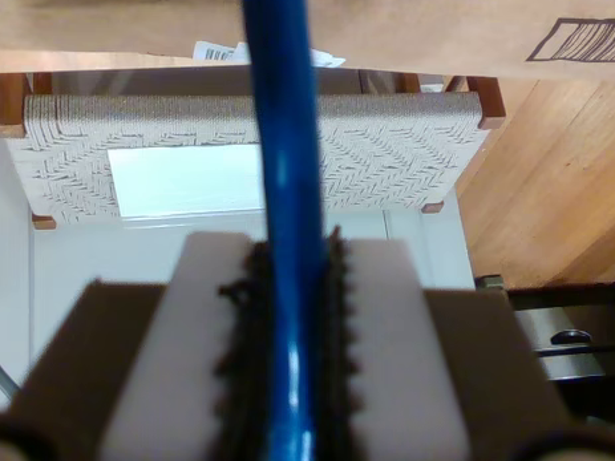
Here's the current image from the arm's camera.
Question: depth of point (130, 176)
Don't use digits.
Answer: One hundred sixty-five centimetres.

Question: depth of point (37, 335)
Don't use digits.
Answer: One hundred seventy centimetres.

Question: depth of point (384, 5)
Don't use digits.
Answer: Forty centimetres.

